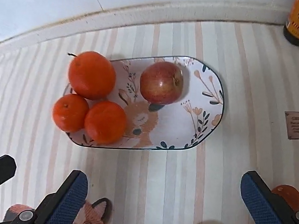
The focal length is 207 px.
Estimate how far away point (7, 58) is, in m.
0.469
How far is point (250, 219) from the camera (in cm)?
25.9
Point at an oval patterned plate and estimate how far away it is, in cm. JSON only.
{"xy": [198, 120], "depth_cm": 31.6}
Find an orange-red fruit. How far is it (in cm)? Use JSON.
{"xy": [289, 194], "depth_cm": 22.3}
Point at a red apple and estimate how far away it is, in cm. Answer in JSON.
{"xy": [161, 82], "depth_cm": 28.6}
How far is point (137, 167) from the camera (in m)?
0.313
